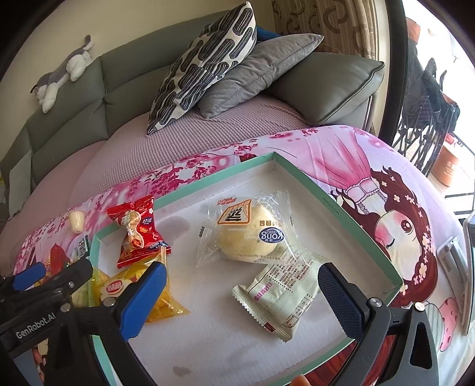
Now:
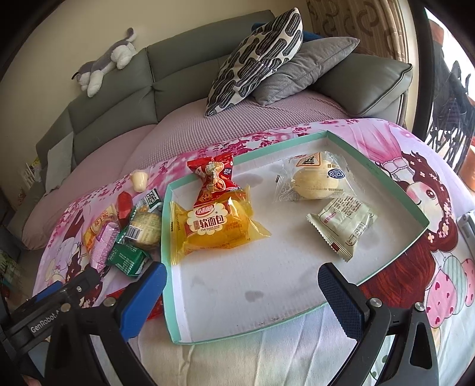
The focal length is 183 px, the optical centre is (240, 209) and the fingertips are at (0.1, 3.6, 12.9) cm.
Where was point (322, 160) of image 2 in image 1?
[253, 213]
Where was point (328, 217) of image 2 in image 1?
[259, 293]
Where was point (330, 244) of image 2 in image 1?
[263, 325]
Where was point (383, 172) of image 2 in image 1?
[345, 209]
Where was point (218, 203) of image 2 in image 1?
[126, 279]
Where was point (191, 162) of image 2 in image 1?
[110, 210]
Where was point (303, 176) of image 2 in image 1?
[226, 238]
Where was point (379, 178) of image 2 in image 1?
[340, 218]
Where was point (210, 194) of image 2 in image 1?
[129, 253]
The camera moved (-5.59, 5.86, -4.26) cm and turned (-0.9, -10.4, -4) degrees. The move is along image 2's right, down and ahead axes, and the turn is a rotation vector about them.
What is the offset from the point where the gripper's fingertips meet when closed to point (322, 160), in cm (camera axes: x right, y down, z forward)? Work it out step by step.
Match in image 1: (253, 213)
Lens distortion: too large to triangulate
Depth ≈ 18.6 cm
Right of the camera ≈ 9.2 cm
Down from the camera ≈ -5.6 cm
Offset = (right, down, depth) - fingertips = (9.2, -5.6, 18.6) - (0.1, 3.6, 12.9) = (9.1, -9.2, 5.7) cm
If I closed now, would that point be between the fingertips? no
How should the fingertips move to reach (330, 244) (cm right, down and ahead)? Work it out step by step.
Match in image 1: (263, 325)
Lens distortion: too large to triangulate
Depth ≈ 16.7 cm
Right of the camera ≈ 9.1 cm
Down from the camera ≈ 3.5 cm
Offset = (right, down, depth) - fingertips = (9.1, 3.5, 16.7) - (0.1, 3.6, 12.9) = (9.0, -0.1, 3.8) cm
If I closed now, would that point be between the fingertips? no
